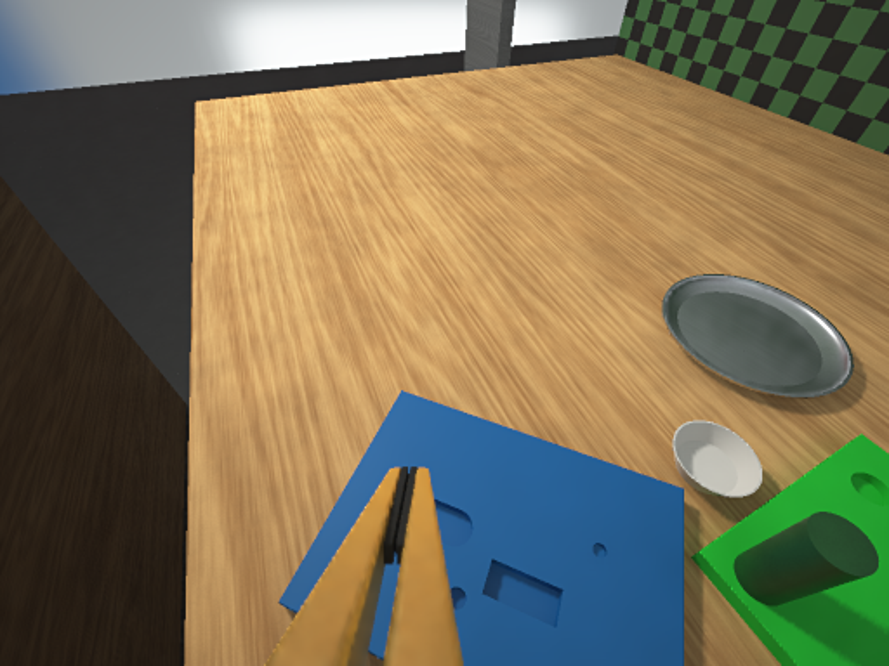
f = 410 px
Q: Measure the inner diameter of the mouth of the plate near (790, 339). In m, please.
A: 0.136
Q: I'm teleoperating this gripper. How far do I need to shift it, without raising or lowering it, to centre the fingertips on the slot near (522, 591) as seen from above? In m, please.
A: 0.050
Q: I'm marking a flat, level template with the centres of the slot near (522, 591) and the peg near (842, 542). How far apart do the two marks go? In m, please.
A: 0.125
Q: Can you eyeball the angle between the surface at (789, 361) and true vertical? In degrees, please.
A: 90
